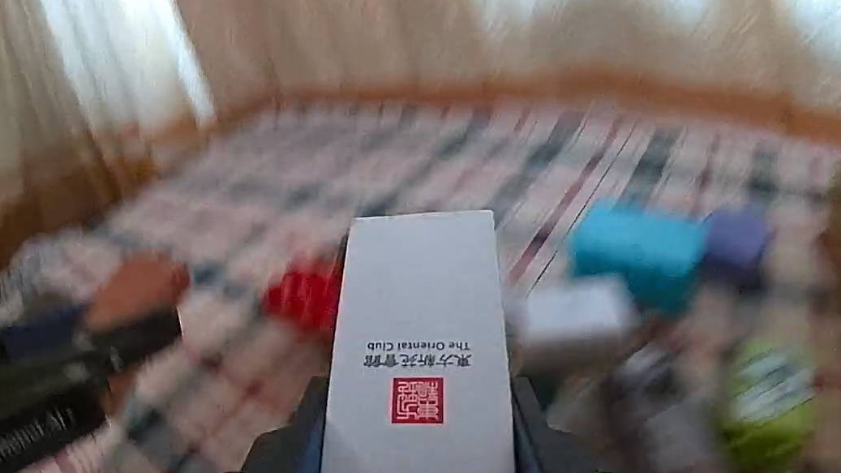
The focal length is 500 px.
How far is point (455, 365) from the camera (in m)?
0.10
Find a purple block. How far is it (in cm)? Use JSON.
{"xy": [739, 239], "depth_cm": 21.6}
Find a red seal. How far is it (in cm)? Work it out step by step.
Location: (418, 401)
Endpoints: (391, 400), (444, 400)
Span in the image = 444 - 391 = 53 px
Actual span ≈ 1.1 cm
Depth = focal length · actual span / span in the image = 500 · 1.1 / 53 = 10.4 cm
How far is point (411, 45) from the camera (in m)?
0.47
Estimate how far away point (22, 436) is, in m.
0.09
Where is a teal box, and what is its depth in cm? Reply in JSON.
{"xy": [637, 251], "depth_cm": 21.3}
